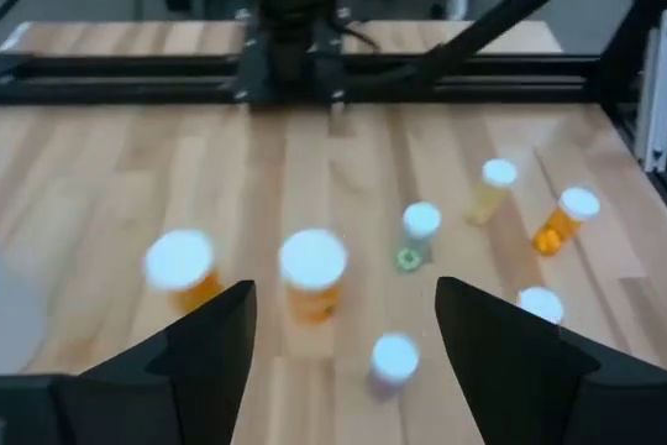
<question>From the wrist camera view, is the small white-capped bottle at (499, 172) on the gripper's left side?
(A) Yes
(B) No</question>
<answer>B</answer>
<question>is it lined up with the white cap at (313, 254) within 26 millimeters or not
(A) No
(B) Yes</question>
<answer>A</answer>
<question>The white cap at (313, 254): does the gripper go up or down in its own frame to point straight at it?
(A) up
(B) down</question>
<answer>B</answer>
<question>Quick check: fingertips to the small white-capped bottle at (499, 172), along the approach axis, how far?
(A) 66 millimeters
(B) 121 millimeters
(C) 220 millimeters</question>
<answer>C</answer>
